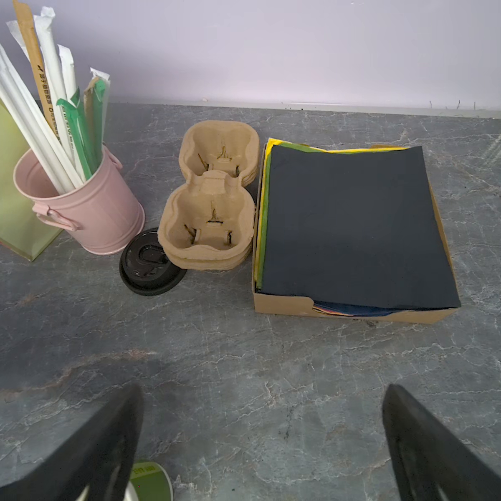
end effector advance needed to reach the pink bucket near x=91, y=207: 234 mm
gripper lateral delta to the pink bucket: left by 185 mm
the pulp carrier axial distance ahead of gripper: 281 mm
camera range to the black lid: 350 mm
hand lateral shift for the black lid: left by 133 mm
